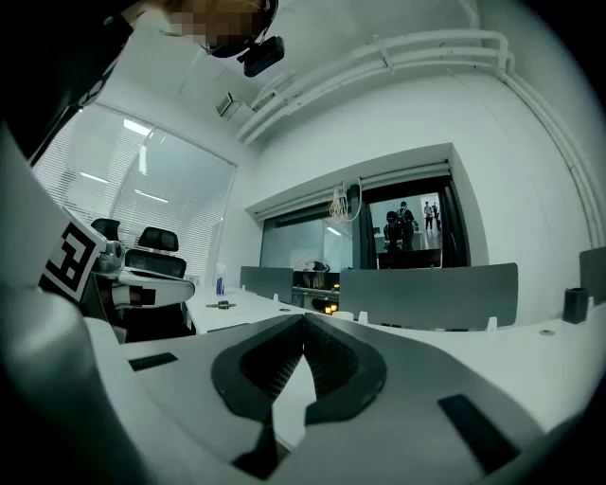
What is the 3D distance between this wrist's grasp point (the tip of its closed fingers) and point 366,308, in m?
0.619

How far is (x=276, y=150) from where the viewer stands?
67.78 inches

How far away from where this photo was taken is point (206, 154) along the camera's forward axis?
1.430 metres

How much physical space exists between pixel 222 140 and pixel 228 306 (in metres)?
2.079

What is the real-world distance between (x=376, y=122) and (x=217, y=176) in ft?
6.008

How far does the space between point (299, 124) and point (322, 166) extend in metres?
1.012

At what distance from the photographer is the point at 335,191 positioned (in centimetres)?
117.2

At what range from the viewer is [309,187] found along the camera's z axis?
1.277 meters

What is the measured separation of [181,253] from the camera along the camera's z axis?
124.8 centimetres

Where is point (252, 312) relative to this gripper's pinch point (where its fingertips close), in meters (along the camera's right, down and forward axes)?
(-0.271, 0.312, 0.592)

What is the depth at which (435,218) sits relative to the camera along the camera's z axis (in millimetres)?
979

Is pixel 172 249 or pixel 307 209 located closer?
pixel 172 249

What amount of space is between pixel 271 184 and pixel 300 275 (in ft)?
3.749

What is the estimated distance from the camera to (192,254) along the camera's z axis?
133.9 cm

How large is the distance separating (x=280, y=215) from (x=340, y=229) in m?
0.919

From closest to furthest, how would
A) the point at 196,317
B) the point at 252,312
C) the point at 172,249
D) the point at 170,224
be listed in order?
the point at 196,317 < the point at 252,312 < the point at 172,249 < the point at 170,224

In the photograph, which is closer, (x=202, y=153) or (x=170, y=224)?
(x=170, y=224)

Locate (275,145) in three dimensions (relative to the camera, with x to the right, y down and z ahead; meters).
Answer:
(-0.415, -1.397, 1.777)

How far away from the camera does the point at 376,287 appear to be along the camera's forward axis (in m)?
0.585

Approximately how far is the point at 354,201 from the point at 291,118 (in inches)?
67.25

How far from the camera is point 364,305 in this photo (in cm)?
60.5

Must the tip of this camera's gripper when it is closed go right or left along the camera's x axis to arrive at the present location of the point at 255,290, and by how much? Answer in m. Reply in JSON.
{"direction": "left", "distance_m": 0.437}

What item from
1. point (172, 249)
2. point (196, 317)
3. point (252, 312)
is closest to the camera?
point (196, 317)

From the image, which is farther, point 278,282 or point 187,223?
point 187,223

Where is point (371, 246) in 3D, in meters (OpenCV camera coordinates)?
(0.583, 0.025, 1.173)

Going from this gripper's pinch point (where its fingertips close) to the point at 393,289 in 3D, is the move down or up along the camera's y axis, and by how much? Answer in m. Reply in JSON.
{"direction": "down", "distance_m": 0.140}

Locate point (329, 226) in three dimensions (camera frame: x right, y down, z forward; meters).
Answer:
(0.279, -0.192, 1.596)
